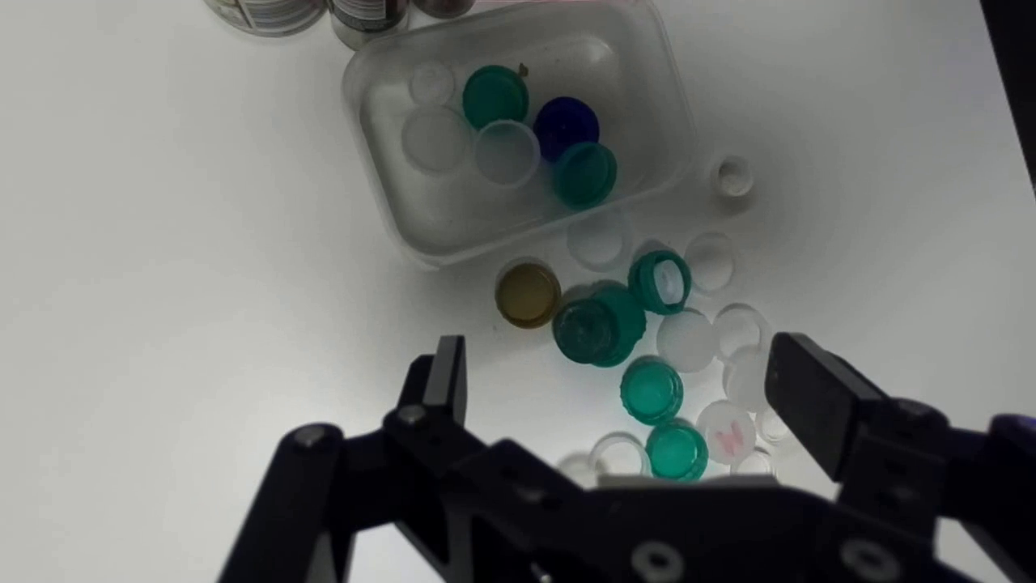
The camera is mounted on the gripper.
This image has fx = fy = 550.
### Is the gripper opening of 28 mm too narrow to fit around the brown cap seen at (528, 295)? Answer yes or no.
Yes.

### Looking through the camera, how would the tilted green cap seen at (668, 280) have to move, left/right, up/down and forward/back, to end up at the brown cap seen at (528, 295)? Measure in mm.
Left by 87 mm, then down by 9 mm, then back by 4 mm.

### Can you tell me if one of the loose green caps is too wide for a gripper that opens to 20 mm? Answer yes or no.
Yes.

